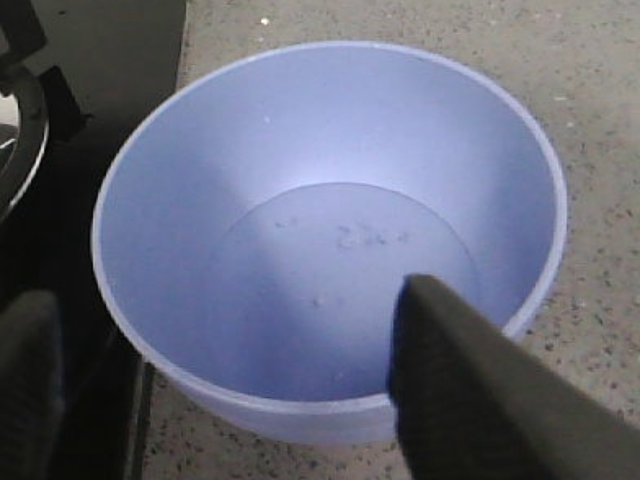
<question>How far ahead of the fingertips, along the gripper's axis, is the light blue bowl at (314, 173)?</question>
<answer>around 21.1 cm</answer>
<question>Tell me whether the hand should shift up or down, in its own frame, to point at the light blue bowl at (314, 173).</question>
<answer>down</answer>
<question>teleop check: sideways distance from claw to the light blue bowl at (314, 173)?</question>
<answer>right 3.9 cm</answer>
